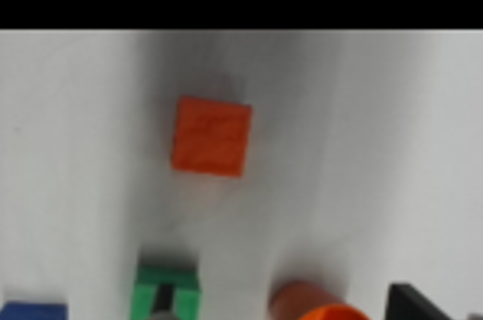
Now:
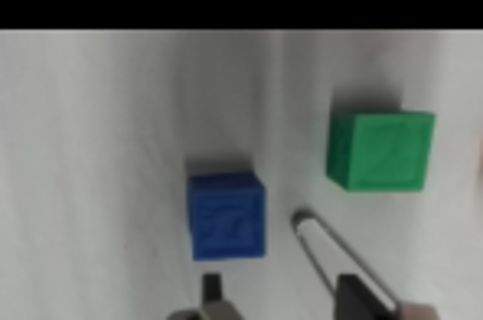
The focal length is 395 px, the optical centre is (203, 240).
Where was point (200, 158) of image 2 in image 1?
[17, 287]
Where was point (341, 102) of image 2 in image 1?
[146, 258]
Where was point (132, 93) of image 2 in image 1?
out of view
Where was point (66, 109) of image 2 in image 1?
out of view
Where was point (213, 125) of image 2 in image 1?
[32, 261]
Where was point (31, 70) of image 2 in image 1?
out of view
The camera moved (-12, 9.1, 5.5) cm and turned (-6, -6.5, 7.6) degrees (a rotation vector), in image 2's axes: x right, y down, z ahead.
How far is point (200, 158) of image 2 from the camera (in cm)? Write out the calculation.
Match in image 1: (17, 287)
Lens distortion: small
With the camera's turn undone = (17, 287) rotated by (6, 6.5, -7.6) degrees = (75, 264)
Disparity in x = 75 - 200 = -125 px
Pixels from centre = 75 - 203 = -128 px
Depth = (focal length * move right - pixels from centre * move ahead) / disparity = (395 * (-12) - (-128) * 5.5) / (-125) = (-4740 - (-704)) / (-125) = -4036 / (-125) = 32.3 cm
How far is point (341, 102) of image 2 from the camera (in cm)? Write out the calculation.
Match in image 1: (146, 258)
Lens distortion: small
With the camera's turn undone = (146, 258) rotated by (6, 6.5, -7.6) degrees = (191, 221)
Disparity in x = 191 - 341 = -150 px
Pixels from centre = 191 - 203 = -12 px
Depth = (focal length * move right - pixels from centre * move ahead) / disparity = (395 * (-12) - (-12) * 5.5) / (-150) = (-4740 - (-66)) / (-150) = -4674 / (-150) = 31.2 cm
